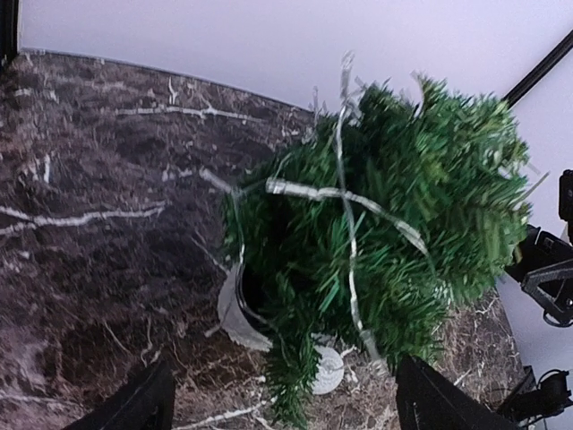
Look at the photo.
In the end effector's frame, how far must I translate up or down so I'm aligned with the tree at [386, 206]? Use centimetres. 3.7 centimetres up
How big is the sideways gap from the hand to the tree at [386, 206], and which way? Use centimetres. 4.5 centimetres to the right
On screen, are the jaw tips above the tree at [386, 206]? No
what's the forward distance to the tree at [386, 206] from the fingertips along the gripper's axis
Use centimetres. About 6.1 centimetres
